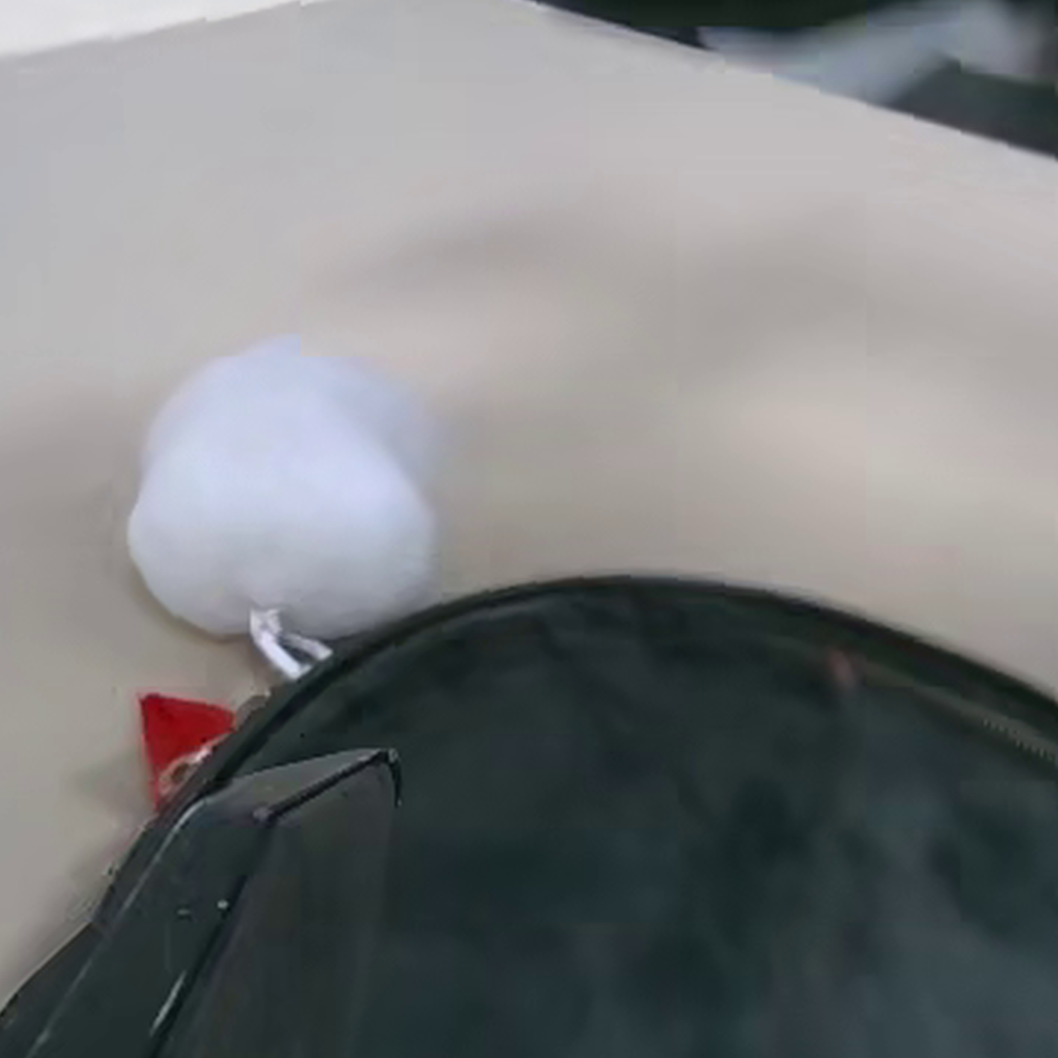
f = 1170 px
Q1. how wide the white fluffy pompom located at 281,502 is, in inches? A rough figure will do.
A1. 2 in

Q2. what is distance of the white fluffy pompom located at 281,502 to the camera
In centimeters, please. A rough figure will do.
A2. 21 cm

